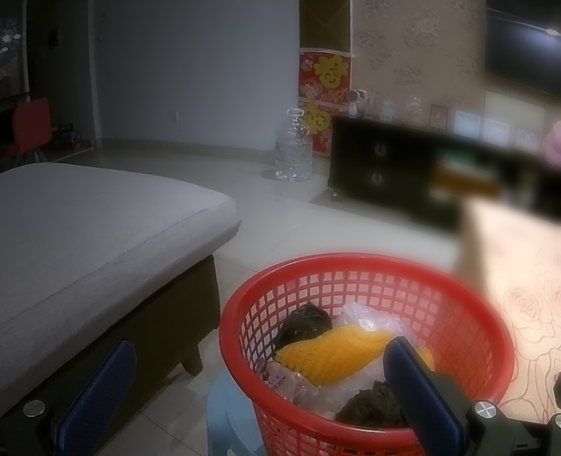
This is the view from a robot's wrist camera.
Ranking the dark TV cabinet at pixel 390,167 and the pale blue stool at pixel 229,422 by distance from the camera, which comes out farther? dark TV cabinet
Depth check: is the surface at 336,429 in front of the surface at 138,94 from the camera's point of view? Yes.
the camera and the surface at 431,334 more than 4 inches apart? Yes.
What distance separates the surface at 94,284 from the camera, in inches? 12.4
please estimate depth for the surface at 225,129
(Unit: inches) 93.6
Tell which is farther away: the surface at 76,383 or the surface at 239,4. surface at 239,4
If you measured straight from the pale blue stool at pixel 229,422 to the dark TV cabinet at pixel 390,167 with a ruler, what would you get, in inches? 54.2
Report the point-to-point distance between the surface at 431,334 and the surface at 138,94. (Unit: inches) 122.2
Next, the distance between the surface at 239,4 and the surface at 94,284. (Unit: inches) 89.6
